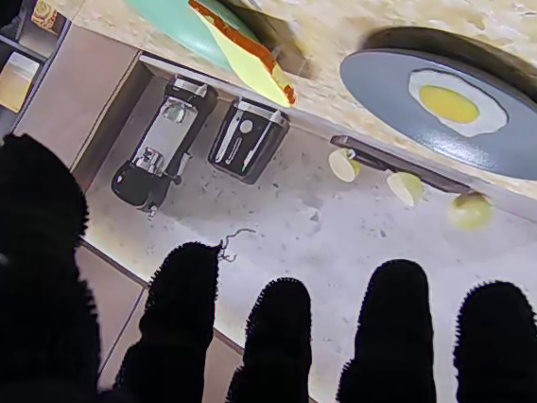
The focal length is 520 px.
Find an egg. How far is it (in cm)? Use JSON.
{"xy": [456, 102], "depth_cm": 37.9}
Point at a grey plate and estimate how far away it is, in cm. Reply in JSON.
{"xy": [528, 152], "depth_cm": 37.8}
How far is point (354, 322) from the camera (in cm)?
63.1
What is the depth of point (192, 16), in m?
0.508
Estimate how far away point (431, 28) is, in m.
0.319
